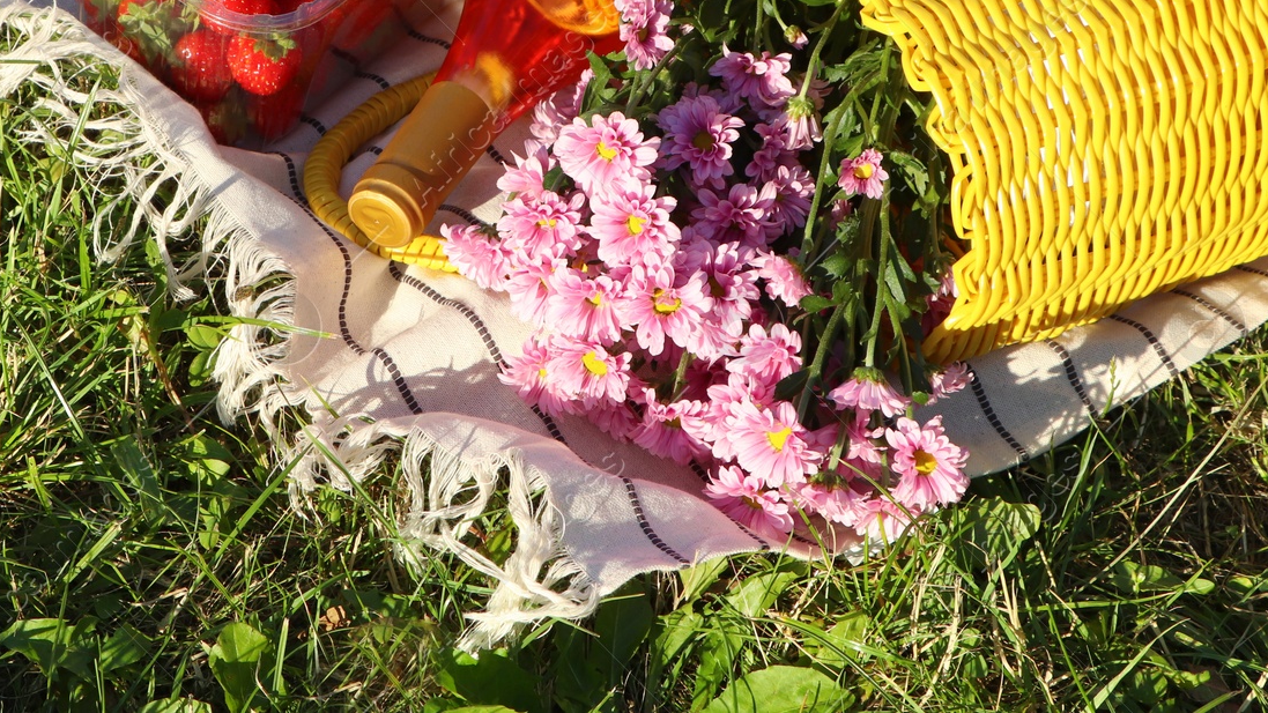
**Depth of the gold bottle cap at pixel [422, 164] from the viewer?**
85.9 centimetres

